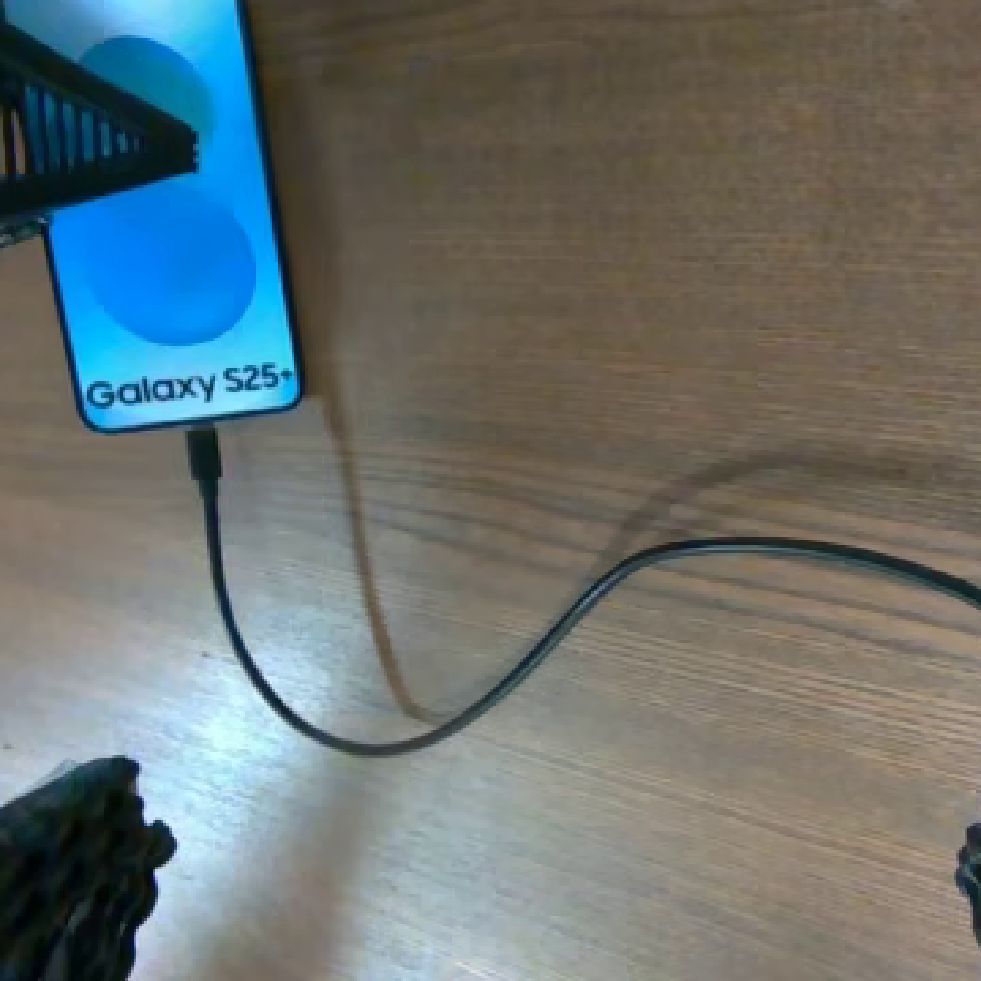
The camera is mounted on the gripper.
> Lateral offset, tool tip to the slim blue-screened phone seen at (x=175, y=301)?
14 centimeters left.
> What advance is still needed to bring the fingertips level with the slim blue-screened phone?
24 centimeters.
